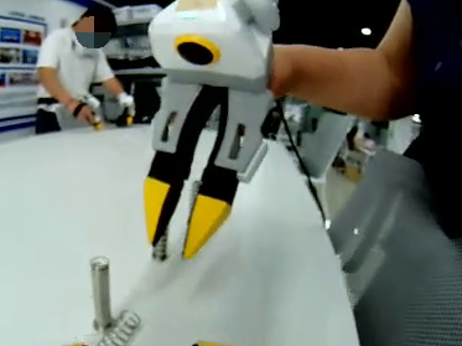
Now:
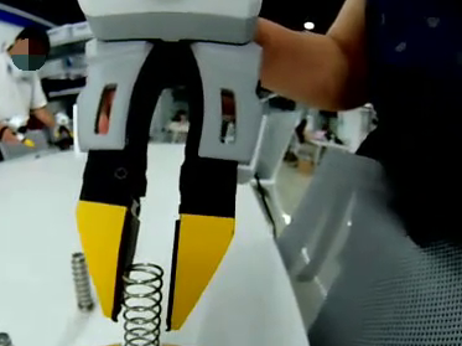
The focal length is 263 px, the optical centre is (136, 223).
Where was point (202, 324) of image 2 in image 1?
[264, 289]
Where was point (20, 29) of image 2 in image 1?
[82, 7]
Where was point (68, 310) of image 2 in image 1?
[143, 264]
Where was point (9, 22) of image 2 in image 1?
[68, 0]
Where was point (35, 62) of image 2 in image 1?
[101, 40]
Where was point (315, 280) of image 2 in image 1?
[358, 272]
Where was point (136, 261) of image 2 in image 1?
hidden
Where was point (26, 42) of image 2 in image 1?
[92, 20]
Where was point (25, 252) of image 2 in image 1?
[96, 211]
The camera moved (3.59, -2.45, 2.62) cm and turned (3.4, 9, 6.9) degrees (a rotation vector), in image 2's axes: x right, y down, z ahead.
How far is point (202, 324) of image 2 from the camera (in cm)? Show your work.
In image 1: (264, 289)
Lens distortion: too large to triangulate
Depth by eye ≈ 21.5 cm
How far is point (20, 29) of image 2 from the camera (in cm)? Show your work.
In image 1: (82, 7)
Lens distortion: too large to triangulate
Depth by eye ≈ 228.8 cm
